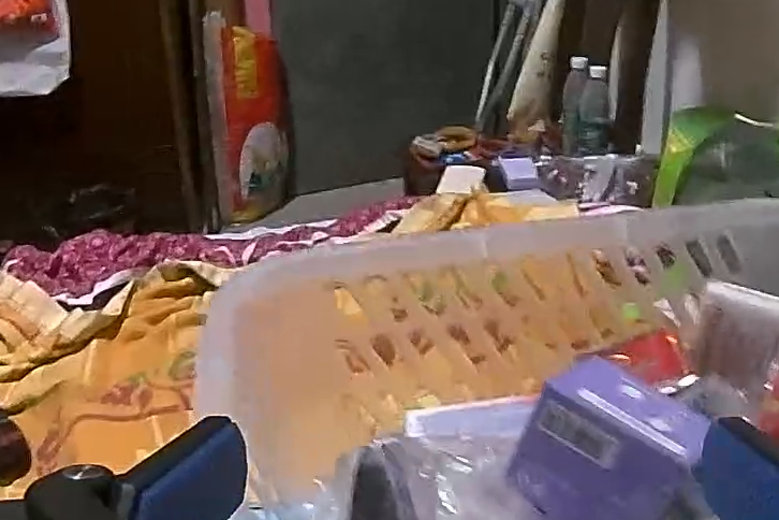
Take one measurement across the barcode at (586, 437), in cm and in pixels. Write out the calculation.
Actual size ≈ 2.6 cm
Edge pixels: (541, 410), (616, 456)
Size in the image = √((616 - 541)² + (456 - 410)²) = 88 px
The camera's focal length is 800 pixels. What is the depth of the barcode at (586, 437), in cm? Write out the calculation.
Distance from the camera = focal length × actual size / size in the image = 800 × 2.6 / 88 = 23.6 cm
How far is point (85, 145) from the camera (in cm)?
208.8
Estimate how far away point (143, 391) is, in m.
0.822
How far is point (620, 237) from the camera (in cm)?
34.5
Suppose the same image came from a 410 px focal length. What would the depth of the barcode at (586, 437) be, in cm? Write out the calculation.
Distance from the camera = focal length × actual size / size in the image = 410 × 2.6 / 88 = 12.1 cm
